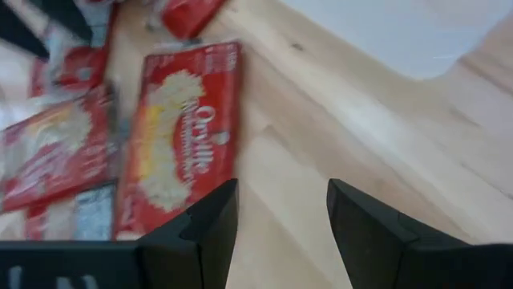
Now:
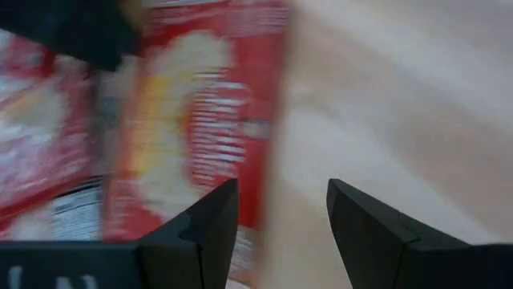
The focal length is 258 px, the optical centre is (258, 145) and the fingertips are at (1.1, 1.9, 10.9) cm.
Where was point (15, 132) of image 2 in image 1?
[51, 140]
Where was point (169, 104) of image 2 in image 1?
[162, 125]
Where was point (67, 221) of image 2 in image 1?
[87, 211]
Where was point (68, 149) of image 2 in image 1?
[91, 157]
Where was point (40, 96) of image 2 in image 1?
[70, 114]
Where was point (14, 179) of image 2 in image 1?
[49, 176]
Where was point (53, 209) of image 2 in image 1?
[77, 201]
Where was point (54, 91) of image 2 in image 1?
[80, 110]
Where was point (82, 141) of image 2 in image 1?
[102, 151]
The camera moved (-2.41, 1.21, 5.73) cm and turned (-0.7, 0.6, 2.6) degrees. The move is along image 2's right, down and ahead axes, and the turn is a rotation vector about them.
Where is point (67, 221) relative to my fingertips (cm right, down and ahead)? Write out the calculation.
In image 1: (87, 211)
Lens distortion: small
Corrected for the turn = (87, 211) rotated by (0.7, -0.6, -2.6) degrees = (87, 216)
Parallax in x = 87 - 67 = 20 px
Pixels from centre = 87 - 258 = -171 px
Depth = (focal length * move right - pixels from centre * move ahead) / parallax = (258 * (-2.41) - (-171) * 5.73) / 20 = (-621.78 - (-979.83)) / 20 = 358.05 / 20 = 17.9 cm
Right of the camera ≈ -13.4 cm
Down from the camera ≈ 5.3 cm
Offset = (right, down, depth) - fingertips = (-13.4, 5.3, 17.9) - (1.1, 1.9, 10.9) = (-14.5, 3.4, 7.0) cm
Between the fingers? no
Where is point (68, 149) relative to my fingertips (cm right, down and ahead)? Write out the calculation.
In image 1: (91, 157)
Lens distortion: small
Corrected for the turn = (91, 157) rotated by (0.7, -0.6, -2.6) degrees = (88, 162)
Parallax in x = 88 - 68 = 20 px
Pixels from centre = 88 - 258 = -170 px
Depth = (focal length * move right - pixels from centre * move ahead) / parallax = (258 * (-2.41) - (-170) * 5.73) / 20 = (-621.78 - (-974.1)) / 20 = 352.32 / 20 = 17.6 cm
Right of the camera = (x - centre x) * depth / focal length = (68 - 258) * 17.6 / 258 = -13.0 cm
Down from the camera = (y - centre y) * depth / focal length = (149 - 145) * 17.6 / 258 = 0.3 cm
Offset = (right, down, depth) - fingertips = (-13.0, 0.3, 17.6) - (1.1, 1.9, 10.9) = (-14.1, -1.6, 6.7) cm
Between the fingers? no
